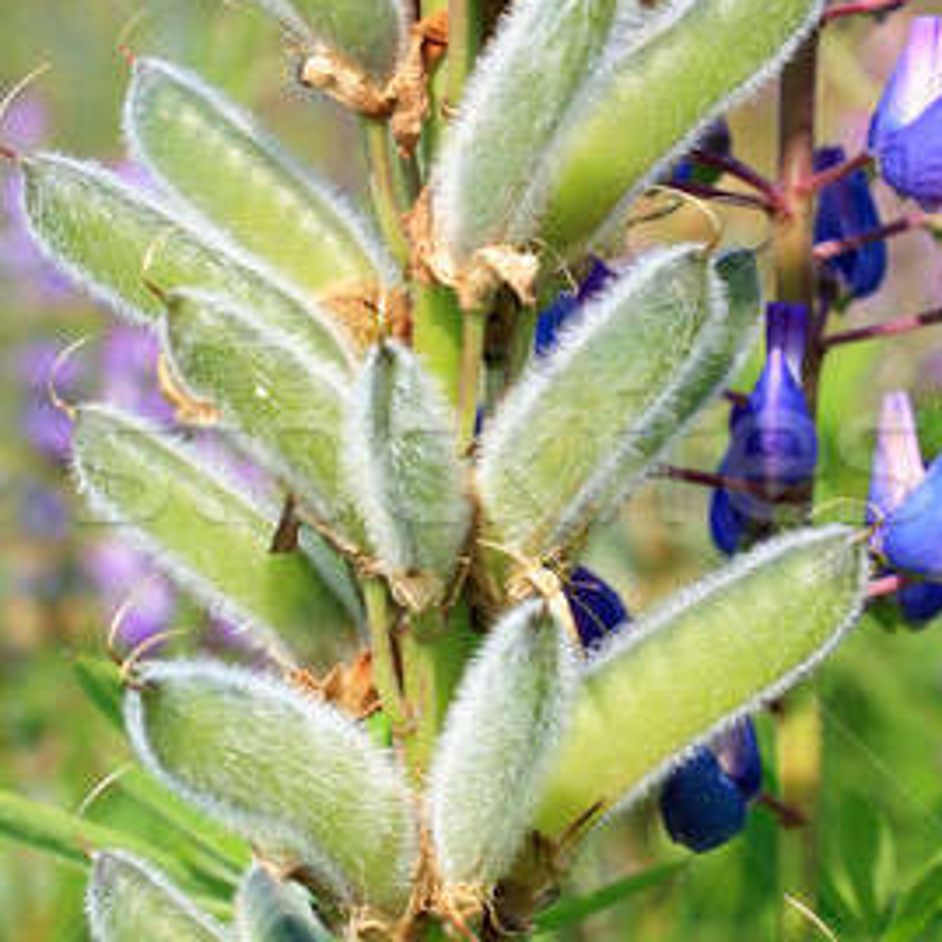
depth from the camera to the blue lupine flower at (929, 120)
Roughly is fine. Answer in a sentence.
The blue lupine flower at (929, 120) sits about 29 centimetres away.
